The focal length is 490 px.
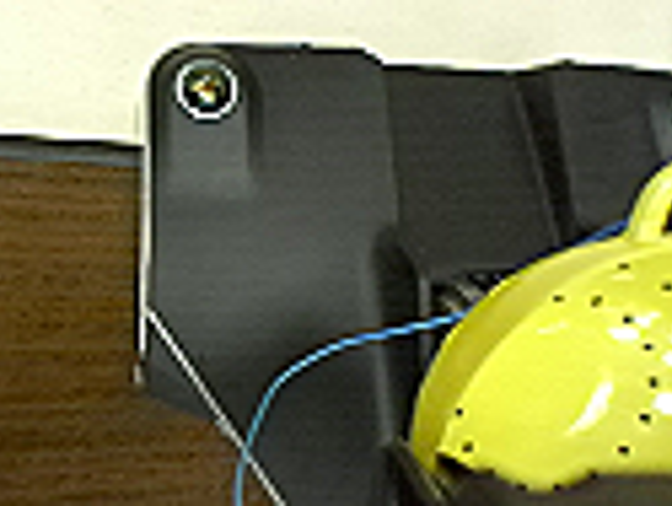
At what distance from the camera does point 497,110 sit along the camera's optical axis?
56.0 centimetres

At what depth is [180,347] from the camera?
396 mm

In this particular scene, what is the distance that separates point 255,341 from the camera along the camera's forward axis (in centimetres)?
40.6

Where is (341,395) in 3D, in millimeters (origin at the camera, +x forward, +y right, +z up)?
(411, 4, -120)

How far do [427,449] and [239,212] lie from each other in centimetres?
33.8

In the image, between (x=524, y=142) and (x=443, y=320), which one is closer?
(x=443, y=320)

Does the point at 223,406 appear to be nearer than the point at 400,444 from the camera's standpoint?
No

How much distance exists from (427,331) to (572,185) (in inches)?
9.81

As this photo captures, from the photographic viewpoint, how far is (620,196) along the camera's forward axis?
1.745 feet

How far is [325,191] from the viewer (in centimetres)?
44.9

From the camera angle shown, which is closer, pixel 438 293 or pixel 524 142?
pixel 438 293

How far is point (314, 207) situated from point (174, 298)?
5.73 inches

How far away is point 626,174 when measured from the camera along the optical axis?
1.769ft

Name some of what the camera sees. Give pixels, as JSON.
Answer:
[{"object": "yellow perforated bowl", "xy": [626, 363]}]

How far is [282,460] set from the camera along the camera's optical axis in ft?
1.289

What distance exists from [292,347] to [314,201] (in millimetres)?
132

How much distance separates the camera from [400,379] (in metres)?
0.408

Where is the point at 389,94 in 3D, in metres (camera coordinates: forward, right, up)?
(0.533, 0.058, 0.173)
